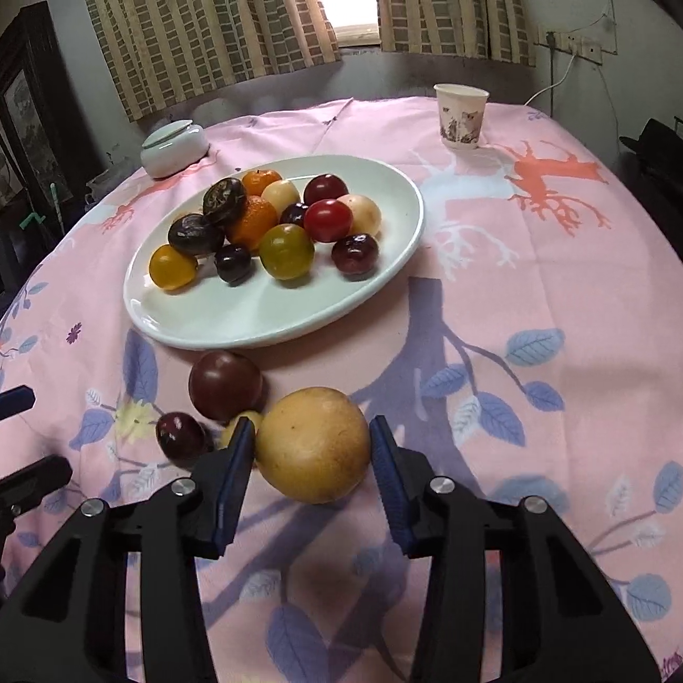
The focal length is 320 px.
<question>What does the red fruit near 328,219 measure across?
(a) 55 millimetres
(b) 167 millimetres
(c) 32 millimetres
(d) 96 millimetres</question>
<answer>c</answer>
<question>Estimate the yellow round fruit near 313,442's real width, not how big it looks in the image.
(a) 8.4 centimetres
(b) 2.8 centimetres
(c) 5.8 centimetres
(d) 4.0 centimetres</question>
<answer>d</answer>
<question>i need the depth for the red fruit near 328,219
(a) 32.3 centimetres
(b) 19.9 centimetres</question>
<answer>b</answer>
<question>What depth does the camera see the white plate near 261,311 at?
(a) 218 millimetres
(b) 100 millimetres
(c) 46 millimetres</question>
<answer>a</answer>
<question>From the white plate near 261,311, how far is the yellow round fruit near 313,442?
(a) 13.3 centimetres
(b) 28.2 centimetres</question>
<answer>a</answer>
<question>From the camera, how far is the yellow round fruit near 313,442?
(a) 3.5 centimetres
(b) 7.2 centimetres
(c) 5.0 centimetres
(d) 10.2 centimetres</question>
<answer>d</answer>
